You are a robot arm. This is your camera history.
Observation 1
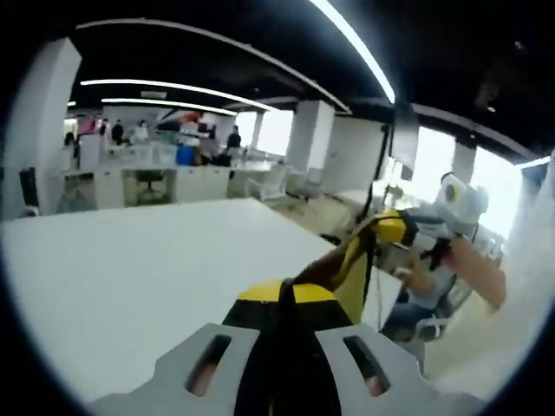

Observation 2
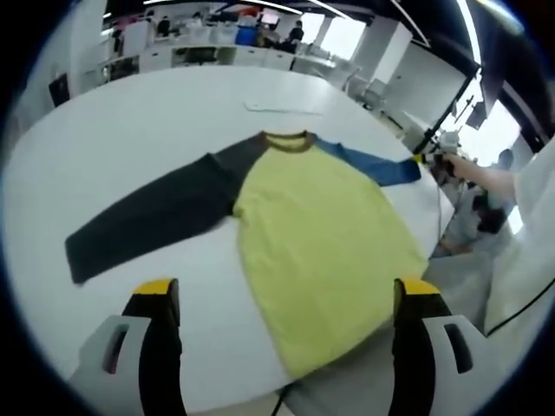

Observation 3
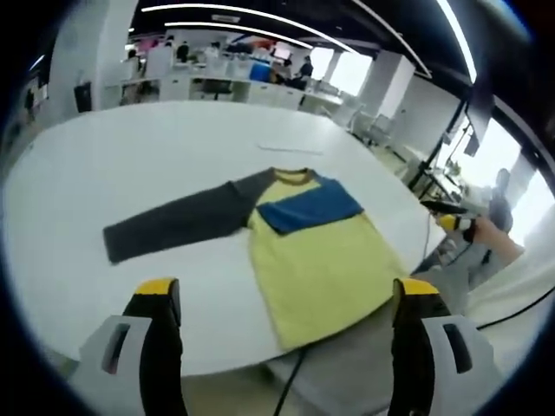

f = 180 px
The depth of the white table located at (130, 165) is 0.37 m.
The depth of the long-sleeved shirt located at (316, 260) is 0.35 m.
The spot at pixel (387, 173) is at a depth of 0.86 m.
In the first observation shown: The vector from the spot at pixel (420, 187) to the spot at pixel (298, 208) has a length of 2.99 m.
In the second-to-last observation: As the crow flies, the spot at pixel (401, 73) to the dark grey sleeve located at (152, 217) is 5.69 m.
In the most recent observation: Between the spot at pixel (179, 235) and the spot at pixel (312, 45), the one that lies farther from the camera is the spot at pixel (312, 45).
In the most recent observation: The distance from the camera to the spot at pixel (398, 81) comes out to 3.02 m.
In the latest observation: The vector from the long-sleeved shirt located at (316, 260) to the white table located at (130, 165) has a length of 0.55 m.
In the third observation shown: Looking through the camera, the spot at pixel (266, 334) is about 0.22 m away.
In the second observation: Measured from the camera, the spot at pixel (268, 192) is 0.30 m away.
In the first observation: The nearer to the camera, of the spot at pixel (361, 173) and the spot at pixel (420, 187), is the spot at pixel (420, 187).
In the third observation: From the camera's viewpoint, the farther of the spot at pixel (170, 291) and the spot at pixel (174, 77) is the spot at pixel (174, 77).
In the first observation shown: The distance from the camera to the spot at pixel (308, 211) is 3.87 m.
